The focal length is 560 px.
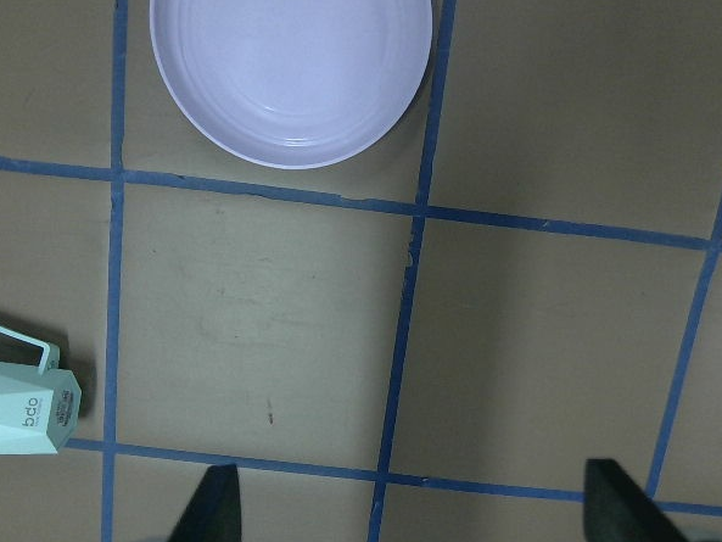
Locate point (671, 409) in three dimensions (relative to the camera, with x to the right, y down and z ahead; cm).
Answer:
(26.9, 12.0, 48.6)

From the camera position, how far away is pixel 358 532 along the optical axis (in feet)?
1.688

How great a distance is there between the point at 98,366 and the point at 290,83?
0.286 m

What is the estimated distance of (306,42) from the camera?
422 millimetres

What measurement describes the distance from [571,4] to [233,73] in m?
0.257

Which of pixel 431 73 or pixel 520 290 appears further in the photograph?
pixel 520 290

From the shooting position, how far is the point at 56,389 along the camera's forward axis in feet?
1.445

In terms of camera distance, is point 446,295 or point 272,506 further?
point 272,506

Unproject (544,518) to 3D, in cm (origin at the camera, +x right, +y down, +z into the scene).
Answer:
(16.6, 22.4, 50.9)

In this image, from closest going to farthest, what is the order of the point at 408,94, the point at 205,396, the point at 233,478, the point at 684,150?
the point at 233,478, the point at 408,94, the point at 684,150, the point at 205,396

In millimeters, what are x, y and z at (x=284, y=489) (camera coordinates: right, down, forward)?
(-69, 195, 506)

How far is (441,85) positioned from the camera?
431mm

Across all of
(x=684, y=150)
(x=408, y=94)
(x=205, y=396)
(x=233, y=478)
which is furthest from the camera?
(x=205, y=396)

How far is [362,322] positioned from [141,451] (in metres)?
0.228

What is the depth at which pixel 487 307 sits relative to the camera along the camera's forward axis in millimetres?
469

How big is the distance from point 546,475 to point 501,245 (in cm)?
21.4

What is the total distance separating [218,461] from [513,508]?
0.267 metres

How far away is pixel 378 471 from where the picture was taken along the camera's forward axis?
19.70 inches

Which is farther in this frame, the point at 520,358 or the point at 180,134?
the point at 520,358

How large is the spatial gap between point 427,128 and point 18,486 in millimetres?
476

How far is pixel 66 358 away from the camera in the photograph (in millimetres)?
482

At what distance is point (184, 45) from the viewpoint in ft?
1.362

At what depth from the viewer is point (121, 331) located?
0.477 m
